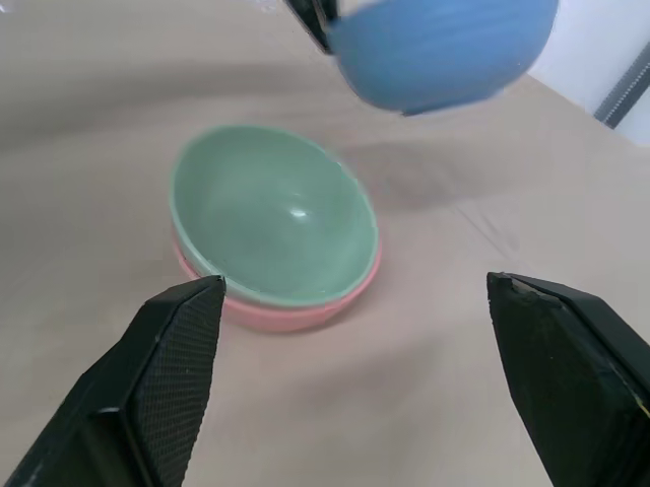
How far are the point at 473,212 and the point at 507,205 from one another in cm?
4.6

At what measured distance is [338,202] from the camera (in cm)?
29.4

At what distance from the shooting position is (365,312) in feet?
0.922

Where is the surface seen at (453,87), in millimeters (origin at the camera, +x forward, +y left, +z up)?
(215, -72, 84)

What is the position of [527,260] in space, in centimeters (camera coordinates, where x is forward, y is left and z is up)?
(35.4, -18.4, -1.6)

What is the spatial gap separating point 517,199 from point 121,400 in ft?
1.421

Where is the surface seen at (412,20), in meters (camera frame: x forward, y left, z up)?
(0.195, -0.046, 0.109)

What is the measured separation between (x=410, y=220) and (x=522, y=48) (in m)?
0.174

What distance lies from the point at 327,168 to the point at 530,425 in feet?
0.774

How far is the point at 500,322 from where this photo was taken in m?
0.094

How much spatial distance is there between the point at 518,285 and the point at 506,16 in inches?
6.54

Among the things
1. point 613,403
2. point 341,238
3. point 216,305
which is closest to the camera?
point 613,403

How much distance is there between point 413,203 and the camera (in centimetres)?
37.4

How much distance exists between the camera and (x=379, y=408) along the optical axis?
237 millimetres

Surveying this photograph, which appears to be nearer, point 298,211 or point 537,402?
point 537,402

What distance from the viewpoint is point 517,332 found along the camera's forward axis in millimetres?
85

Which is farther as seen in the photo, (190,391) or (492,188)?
(492,188)

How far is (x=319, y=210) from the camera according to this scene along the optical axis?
305mm

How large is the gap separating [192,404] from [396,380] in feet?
0.643

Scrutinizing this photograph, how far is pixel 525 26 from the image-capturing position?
19.9 cm

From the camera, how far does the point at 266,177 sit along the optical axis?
293 millimetres

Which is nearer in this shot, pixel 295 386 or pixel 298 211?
pixel 295 386

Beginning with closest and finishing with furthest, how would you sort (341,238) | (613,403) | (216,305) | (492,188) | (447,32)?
(613,403) → (216,305) → (447,32) → (341,238) → (492,188)
